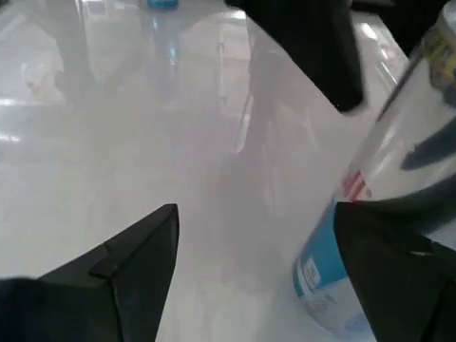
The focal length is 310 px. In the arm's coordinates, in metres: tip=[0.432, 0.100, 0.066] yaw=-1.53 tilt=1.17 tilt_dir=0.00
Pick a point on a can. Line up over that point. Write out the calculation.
Can: pixel (445, 157)
Spot straight below the gripper: (239, 303)
Gap right in the image ≈ 0.039 m
Gap up in the image ≈ -0.010 m, after correcting for the viewing angle (in raw pixels, the point is above the landing spot)
Image right, in the arm's axes = (cos(yaw), sin(yaw)) = (cos(-1.53), sin(-1.53)) = (0.041, -0.999)
Image up, in the arm's axes = (-sin(yaw), cos(yaw)) = (0.999, 0.041)
Move = gap right × image right + gap up × image up = 0.039 × (0.041, -0.999) + (-0.010) × (0.999, 0.041) = (-0.008, -0.039) m
Goal = tip + move = (0.432, 0.100) + (-0.008, -0.039) = (0.424, 0.061) m
Distance to move = √((-0.008)² + (-0.039)²) = 0.040 m
Lined up before moving (within 0.02 m)? 0.040 ≥ 0.02, so no
